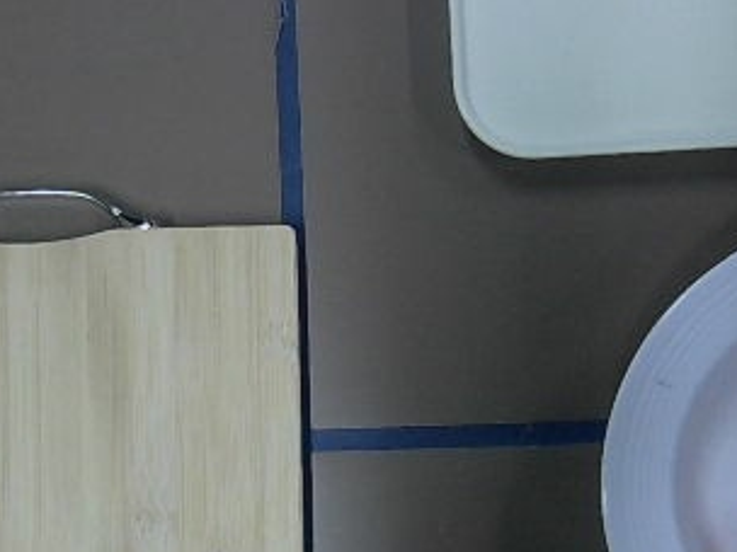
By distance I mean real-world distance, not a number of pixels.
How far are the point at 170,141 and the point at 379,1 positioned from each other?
0.11 m

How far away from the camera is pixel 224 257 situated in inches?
19.75

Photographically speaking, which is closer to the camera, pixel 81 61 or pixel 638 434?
pixel 638 434

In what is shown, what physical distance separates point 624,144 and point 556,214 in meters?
0.04

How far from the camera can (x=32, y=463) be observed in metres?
0.49

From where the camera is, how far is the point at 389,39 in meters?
0.52

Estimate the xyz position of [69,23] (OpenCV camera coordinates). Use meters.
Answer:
(-0.135, -0.114, 0.518)

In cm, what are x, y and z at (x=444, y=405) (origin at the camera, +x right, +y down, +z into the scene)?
(3.4, 5.8, 50.4)

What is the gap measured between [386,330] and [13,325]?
0.17 m

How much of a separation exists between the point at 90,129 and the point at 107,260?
0.200 feet

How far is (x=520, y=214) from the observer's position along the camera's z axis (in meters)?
0.51

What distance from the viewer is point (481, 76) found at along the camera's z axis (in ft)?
1.68

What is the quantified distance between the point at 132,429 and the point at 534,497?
0.593 feet

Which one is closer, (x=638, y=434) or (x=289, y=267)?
(x=638, y=434)

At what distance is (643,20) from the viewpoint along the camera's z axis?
51.3 cm

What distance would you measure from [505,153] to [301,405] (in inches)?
5.58

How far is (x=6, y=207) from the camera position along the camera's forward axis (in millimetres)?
512

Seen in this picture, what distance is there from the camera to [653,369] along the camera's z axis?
1.542 ft

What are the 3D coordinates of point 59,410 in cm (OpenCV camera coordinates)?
(-13.7, 6.0, 49.5)

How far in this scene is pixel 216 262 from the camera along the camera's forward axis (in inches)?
19.75

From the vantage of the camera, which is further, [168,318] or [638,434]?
[168,318]
